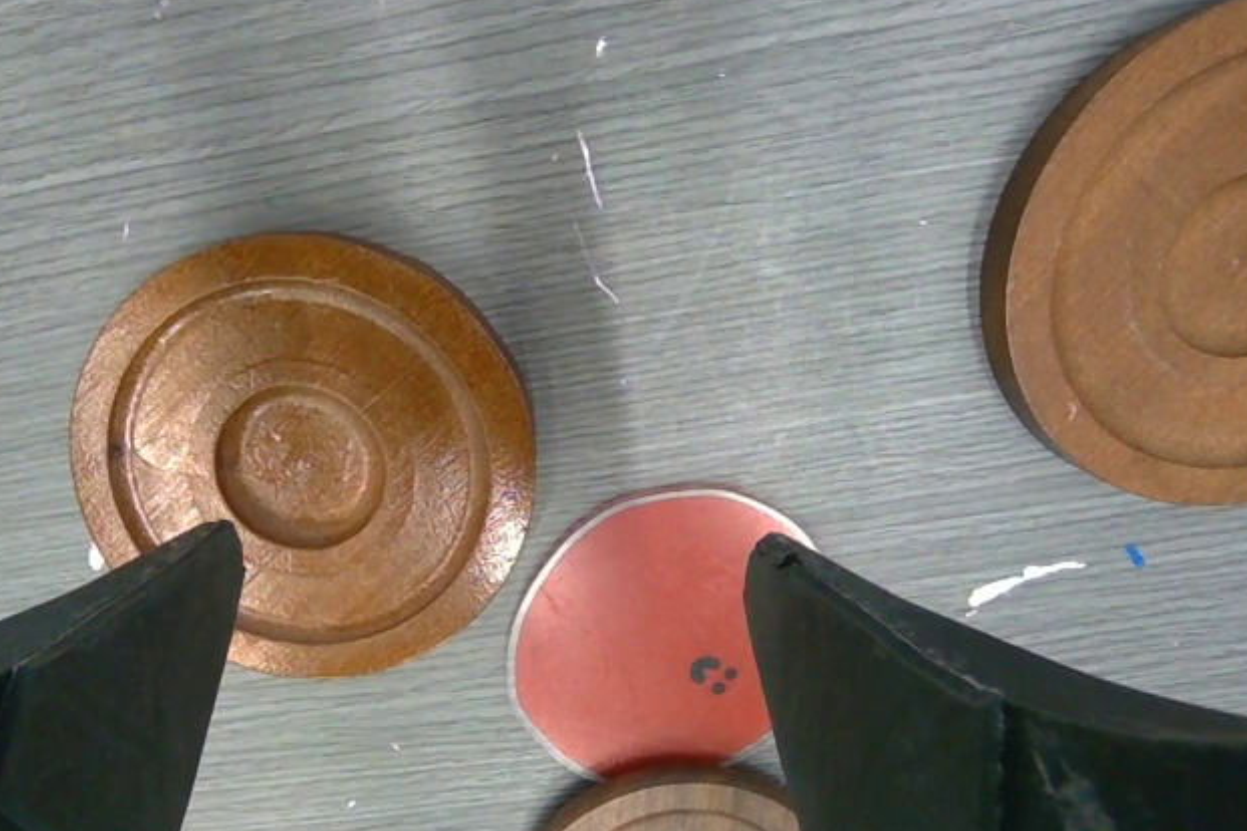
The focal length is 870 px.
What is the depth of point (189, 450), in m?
0.203
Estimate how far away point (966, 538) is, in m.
0.215
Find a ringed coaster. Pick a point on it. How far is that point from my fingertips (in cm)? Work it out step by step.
Where the fingertips would meet: pixel (487, 554), depth ≈ 14.9 cm
Ringed coaster: pixel (1175, 286), depth ≈ 19.1 cm
Forward = object depth - fingertip depth = 19.1 - 14.9 = 4.2 cm
Right of the fingertips ≈ 15.2 cm
Down from the fingertips ≈ -5.4 cm
Total distance = sqrt(forward^2 + right^2 + down^2) = sqrt(4.2^2 + 15.2^2 + (-5.4)^2) = 16.7 cm
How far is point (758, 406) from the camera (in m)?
0.206
